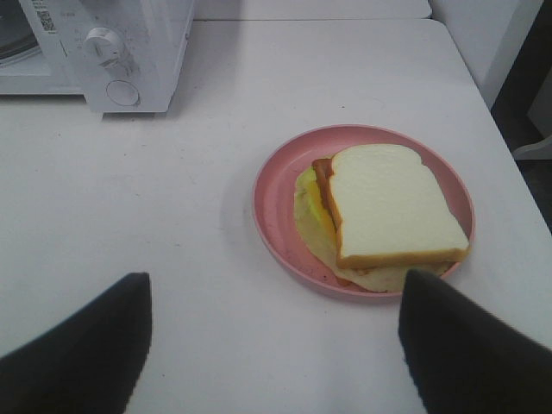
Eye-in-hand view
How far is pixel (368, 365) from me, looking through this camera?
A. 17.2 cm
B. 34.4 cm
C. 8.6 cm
B

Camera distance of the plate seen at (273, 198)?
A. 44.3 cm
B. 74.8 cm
A

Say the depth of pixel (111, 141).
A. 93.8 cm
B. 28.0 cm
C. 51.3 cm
C

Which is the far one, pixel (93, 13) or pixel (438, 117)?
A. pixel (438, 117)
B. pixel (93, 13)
A

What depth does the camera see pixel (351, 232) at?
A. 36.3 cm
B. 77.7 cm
A

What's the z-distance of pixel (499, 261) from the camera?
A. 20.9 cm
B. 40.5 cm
B

